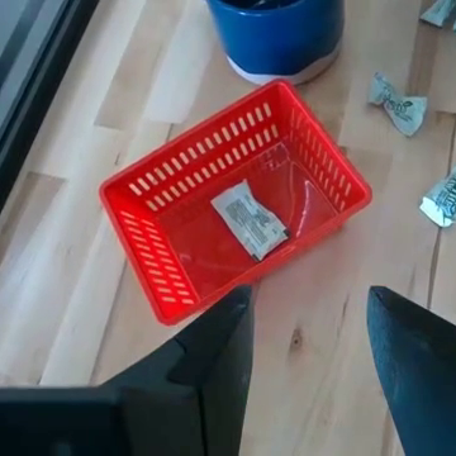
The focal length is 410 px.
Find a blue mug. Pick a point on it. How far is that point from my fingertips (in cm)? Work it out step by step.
Where the fingertips would meet: at (312, 303), depth ≈ 11.0 cm
Blue mug: at (280, 33), depth ≈ 28.8 cm
Forward = object depth - fingertip depth = 28.8 - 11.0 = 17.8 cm
Right of the fingertips ≈ -0.6 cm
Down from the fingertips ≈ -15.9 cm
Straight-line distance = √(forward² + right² + down²) = √(17.8² + (-0.6)² + (-15.9)²) = 23.9 cm
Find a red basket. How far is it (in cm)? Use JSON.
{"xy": [264, 145], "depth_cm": 32.5}
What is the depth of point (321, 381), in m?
0.275
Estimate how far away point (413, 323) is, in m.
0.081
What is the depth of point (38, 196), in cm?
35.4
